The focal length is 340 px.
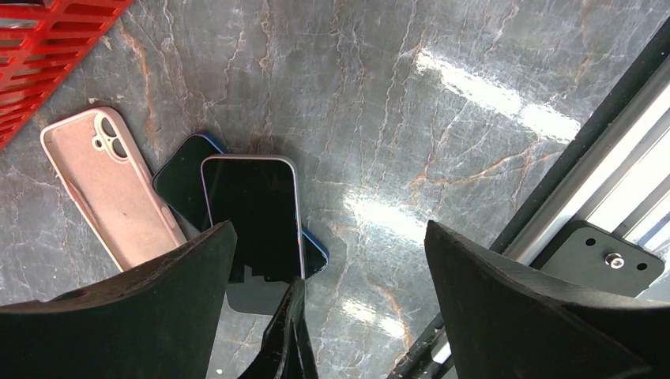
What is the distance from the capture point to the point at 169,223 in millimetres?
285

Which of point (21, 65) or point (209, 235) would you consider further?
point (21, 65)

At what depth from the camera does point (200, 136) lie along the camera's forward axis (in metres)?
0.247

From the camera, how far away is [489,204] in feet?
0.799

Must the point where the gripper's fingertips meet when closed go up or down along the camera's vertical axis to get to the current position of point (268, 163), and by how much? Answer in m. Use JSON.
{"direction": "up", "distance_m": 0.037}

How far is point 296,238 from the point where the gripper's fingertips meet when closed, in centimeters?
11.6

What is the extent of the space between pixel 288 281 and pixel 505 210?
174 millimetres

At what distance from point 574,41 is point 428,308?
0.216m

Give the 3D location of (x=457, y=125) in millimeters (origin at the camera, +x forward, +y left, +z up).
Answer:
(226, -82, 43)

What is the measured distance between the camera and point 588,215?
0.236 metres

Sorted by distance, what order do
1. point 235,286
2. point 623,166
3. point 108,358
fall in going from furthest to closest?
point 235,286
point 623,166
point 108,358

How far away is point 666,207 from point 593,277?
6.5 cm

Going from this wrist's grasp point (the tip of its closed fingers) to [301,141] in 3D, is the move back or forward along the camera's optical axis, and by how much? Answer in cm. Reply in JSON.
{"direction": "forward", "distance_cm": 9.8}

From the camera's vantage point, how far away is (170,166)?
0.855 ft

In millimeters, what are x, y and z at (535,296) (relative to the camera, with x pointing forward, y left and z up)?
(70, -42, -22)

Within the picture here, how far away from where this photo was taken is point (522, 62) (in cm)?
20.6

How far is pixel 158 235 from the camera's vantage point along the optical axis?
0.297 metres

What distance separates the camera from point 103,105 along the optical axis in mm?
261

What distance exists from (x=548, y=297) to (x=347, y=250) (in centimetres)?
21.3

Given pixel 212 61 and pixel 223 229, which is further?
pixel 212 61

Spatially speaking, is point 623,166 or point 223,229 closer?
point 223,229

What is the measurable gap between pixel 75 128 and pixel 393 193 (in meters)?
0.256

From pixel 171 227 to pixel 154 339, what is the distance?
0.734 ft

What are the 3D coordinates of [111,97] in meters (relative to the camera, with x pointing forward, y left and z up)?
(0.257, 0.170, 0.071)

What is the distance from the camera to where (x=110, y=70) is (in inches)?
9.81

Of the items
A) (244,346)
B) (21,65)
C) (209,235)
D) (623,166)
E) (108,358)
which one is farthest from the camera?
(244,346)

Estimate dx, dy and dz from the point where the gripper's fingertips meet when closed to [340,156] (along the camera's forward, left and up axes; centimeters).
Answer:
(9.8, -0.7, 4.2)
